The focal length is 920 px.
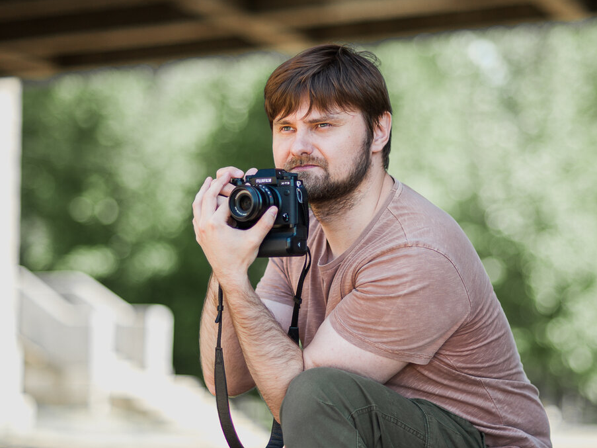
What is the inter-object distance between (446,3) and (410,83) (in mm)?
12866

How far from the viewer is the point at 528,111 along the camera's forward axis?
67.1ft

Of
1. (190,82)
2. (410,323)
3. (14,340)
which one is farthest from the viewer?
(190,82)

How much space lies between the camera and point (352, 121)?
2.80 meters

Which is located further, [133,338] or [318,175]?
[133,338]

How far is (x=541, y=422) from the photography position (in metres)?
2.60

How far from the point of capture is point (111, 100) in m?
23.1

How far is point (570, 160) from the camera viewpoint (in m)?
19.2

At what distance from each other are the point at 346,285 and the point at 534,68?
20.8 meters

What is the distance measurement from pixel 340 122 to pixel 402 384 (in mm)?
806

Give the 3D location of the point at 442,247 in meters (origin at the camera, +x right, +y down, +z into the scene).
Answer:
(0.39, 0.06, 2.50)

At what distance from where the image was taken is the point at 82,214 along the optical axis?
23.6 m

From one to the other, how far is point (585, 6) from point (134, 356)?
13206mm

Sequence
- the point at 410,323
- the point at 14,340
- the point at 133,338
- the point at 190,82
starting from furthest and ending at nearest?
1. the point at 190,82
2. the point at 133,338
3. the point at 14,340
4. the point at 410,323

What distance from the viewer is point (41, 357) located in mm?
17477

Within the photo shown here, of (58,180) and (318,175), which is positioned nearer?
(318,175)

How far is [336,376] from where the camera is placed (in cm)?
224

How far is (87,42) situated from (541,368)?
14872 mm

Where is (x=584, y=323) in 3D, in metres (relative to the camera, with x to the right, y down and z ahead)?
(6.00, 2.10, 19.06)

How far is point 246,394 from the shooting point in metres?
23.7

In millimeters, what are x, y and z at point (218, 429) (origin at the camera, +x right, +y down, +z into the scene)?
(-1506, 3874, 17244)

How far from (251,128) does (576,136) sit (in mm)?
7210

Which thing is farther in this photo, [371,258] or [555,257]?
[555,257]
